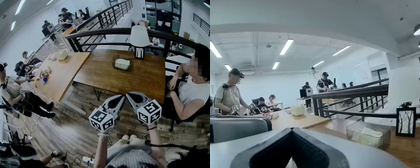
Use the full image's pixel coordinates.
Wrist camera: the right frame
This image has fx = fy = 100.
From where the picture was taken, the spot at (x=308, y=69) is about 611.8cm away.
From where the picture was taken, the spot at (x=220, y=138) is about 6.1cm away.
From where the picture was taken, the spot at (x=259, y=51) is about 379.2cm away.
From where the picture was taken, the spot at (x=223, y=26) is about 84.0cm away.
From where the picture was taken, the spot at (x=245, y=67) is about 456.4cm away.
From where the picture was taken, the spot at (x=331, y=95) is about 115.9cm away.
